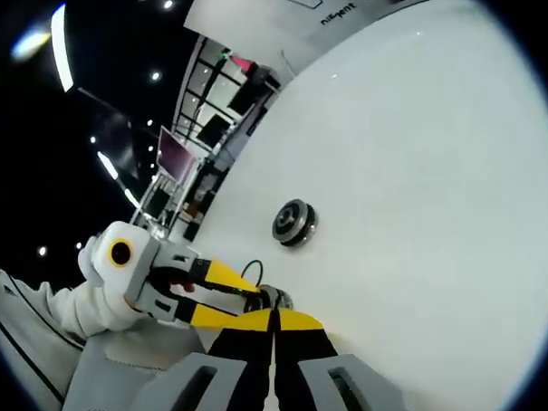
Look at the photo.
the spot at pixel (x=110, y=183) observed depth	294.3 centimetres
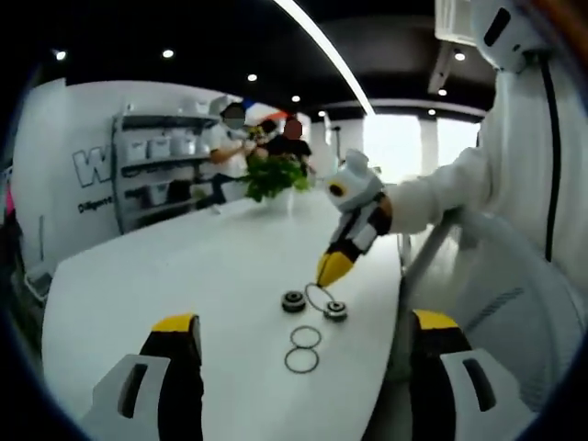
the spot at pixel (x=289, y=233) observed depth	69.1 centimetres
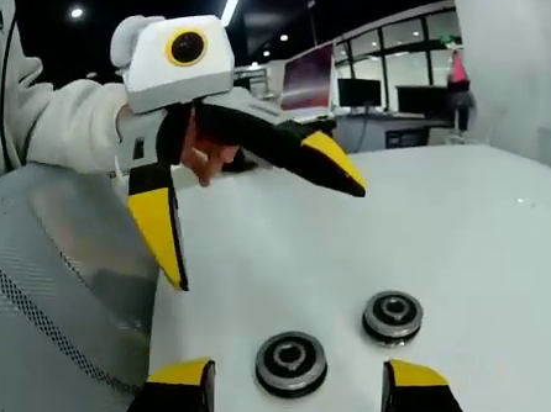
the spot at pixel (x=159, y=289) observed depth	24.2 centimetres
